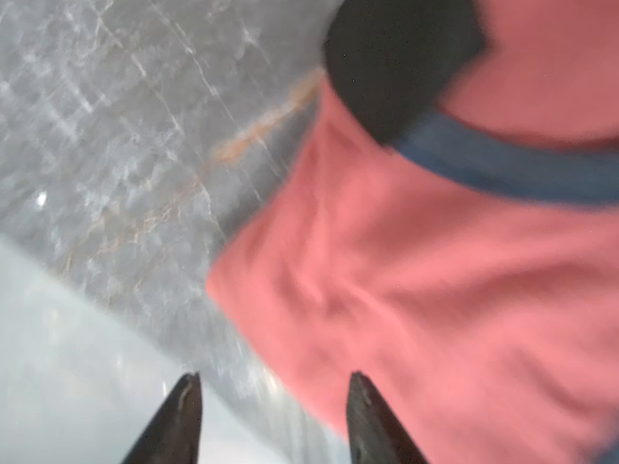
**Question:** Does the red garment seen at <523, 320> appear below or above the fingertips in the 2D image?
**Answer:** Above

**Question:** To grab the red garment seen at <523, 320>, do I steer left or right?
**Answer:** Right

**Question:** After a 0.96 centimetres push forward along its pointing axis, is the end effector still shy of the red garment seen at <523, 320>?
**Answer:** Yes

